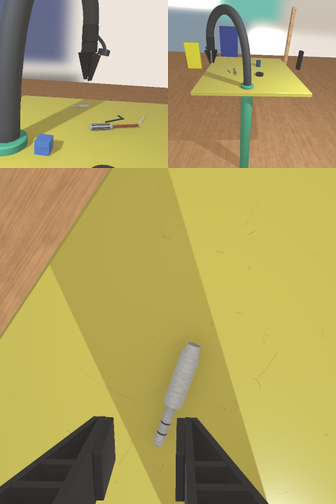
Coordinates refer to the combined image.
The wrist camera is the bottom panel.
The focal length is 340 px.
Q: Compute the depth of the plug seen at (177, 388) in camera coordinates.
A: Depth: 7.9 inches.
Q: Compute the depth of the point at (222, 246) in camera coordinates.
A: Depth: 7.5 inches.
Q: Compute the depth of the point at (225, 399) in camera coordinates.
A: Depth: 8.4 inches.
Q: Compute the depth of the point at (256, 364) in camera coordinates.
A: Depth: 8.2 inches.
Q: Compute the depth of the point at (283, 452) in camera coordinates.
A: Depth: 8.7 inches.
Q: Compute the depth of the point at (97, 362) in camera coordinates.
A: Depth: 8.4 inches.
